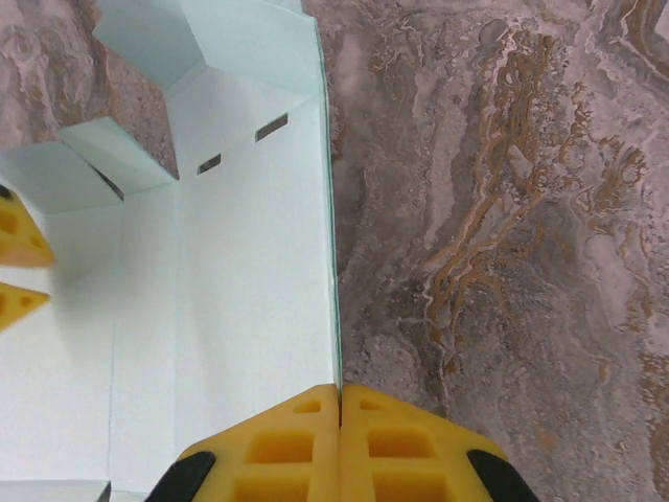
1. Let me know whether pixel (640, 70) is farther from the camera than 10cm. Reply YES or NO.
YES
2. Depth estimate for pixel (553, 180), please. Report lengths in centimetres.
18.4cm
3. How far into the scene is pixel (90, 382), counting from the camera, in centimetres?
21.3cm
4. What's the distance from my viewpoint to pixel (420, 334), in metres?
0.188m
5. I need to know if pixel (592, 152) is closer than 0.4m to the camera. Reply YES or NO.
YES
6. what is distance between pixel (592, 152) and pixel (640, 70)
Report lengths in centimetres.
4.3cm
